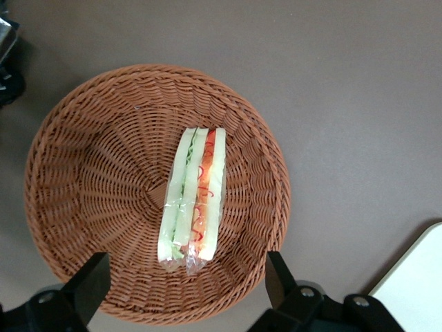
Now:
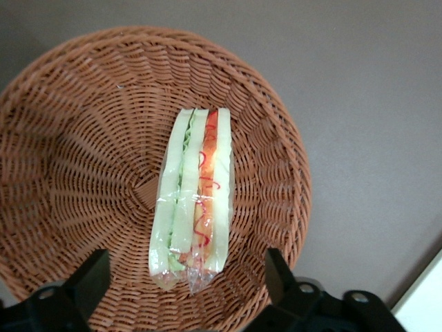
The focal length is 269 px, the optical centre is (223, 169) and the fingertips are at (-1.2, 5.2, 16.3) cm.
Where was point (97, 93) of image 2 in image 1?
[118, 113]
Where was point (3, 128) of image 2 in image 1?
[46, 144]
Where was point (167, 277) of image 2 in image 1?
[171, 263]
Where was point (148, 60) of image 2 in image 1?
[159, 89]
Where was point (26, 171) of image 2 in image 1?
[62, 176]
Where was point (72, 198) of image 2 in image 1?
[97, 198]
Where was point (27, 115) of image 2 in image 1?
[64, 133]
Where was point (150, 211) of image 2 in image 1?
[160, 210]
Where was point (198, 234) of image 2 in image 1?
[194, 232]
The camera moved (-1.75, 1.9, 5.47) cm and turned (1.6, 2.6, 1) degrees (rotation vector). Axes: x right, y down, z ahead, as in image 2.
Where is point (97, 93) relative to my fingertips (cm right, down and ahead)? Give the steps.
In image 1: (118, 113)
Lens distortion: small
With the camera's turn undone = (118, 113) rotated by (-1.6, -2.6, -1) degrees = (103, 122)
Parallax in y = 122 - 93 = 29 px
Pixels from centre = 122 - 169 = -47 px
Depth = (focal length * move down - pixels from centre * move ahead) / parallax = (269 * 1.9 - (-47) * 5.47) / 29 = (511.1 - (-257.09)) / 29 = 768.19 / 29 = 26.5 cm
Right of the camera = (x - centre x) * depth / focal length = (97 - 223) * 26.5 / 269 = -12.4 cm
Down from the camera = (y - centre y) * depth / focal length = (93 - 169) * 26.5 / 269 = -7.5 cm
Offset = (right, down, depth) - fingertips = (-12.4, -7.5, 26.5) - (-1.2, 5.2, 16.3) = (-11.2, -12.7, 10.2) cm
Would the fingertips close on that exact spot? no
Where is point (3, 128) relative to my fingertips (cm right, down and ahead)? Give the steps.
In image 1: (46, 144)
Lens distortion: small
With the camera's turn undone = (46, 144) rotated by (-1.6, -2.6, -1) degrees = (28, 154)
Parallax in y = 154 - 128 = 26 px
Pixels from centre = 154 - 169 = -15 px
Depth = (focal length * move down - pixels from centre * move ahead) / parallax = (269 * 1.9 - (-15) * 5.47) / 26 = (511.1 - (-82.05)) / 26 = 593.15 / 26 = 22.8 cm
Right of the camera ≈ -18.8 cm
Down from the camera ≈ -3.5 cm
Offset = (right, down, depth) - fingertips = (-18.8, -3.5, 22.8) - (-1.2, 5.2, 16.3) = (-17.6, -8.7, 6.5) cm
Would the fingertips close on that exact spot? no
